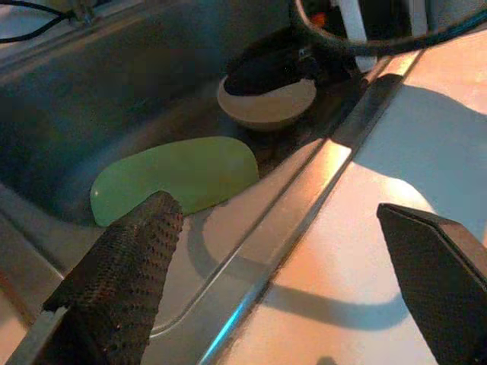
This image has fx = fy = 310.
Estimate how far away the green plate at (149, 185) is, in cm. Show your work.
Physical size ≈ 23.1 cm
Edges: (90, 200), (255, 159)
Apparent size = sqrt((255 - 90)^2 + (200 - 159)^2) = 170 px
Distance = focal length * physical size / apparent size = 310 * 23.1 / 170 = 42.1 cm
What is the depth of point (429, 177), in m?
0.180
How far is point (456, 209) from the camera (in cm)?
16.5
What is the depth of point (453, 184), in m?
0.176
